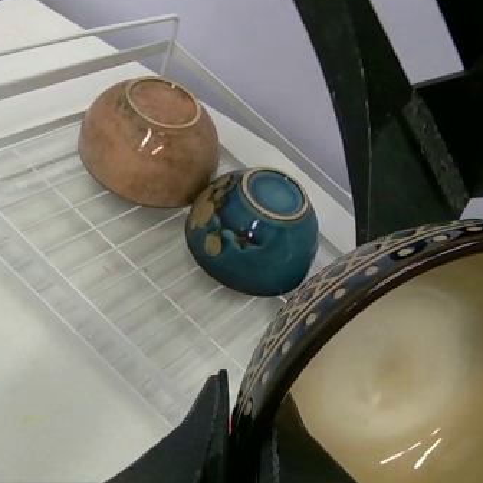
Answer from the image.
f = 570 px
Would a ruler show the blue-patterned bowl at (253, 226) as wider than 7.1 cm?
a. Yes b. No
a.

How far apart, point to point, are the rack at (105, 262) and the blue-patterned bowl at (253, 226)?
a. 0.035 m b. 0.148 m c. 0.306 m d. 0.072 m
b.

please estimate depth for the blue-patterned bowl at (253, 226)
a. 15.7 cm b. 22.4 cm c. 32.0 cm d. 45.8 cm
d.

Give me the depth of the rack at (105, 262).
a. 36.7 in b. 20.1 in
b.

